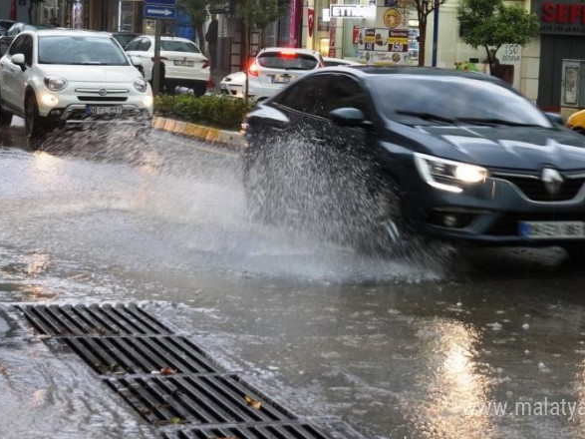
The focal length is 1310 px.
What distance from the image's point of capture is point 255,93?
27811mm

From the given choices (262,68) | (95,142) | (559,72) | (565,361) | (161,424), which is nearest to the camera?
(161,424)

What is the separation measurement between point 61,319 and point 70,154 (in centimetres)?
1006

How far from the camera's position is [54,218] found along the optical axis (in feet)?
36.7

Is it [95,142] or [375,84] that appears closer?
[375,84]

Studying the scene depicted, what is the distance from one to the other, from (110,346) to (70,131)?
13.4 m

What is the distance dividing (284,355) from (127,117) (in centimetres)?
1357

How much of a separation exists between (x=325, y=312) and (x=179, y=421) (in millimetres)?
2351

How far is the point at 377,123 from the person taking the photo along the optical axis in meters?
10.1

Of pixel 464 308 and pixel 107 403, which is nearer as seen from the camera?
pixel 107 403

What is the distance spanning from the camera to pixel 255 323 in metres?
7.38

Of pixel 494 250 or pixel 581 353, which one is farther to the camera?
pixel 494 250

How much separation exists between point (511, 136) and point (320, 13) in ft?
117

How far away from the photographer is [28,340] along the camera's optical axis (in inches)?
265

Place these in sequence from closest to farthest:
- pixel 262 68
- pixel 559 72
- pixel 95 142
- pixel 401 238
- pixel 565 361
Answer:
pixel 565 361 → pixel 401 238 → pixel 95 142 → pixel 262 68 → pixel 559 72

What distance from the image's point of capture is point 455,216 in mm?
9119

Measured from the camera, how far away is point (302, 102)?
37.7 ft

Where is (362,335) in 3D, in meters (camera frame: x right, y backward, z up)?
(0.38, -7.13, -0.63)

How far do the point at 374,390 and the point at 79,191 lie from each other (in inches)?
299

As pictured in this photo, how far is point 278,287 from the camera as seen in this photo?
8.45 meters

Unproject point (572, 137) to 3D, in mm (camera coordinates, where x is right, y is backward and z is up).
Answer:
(2174, -10160, 638)

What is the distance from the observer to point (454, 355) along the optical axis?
6.74m

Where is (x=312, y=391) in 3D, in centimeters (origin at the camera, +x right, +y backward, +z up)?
(9, -601, -79)
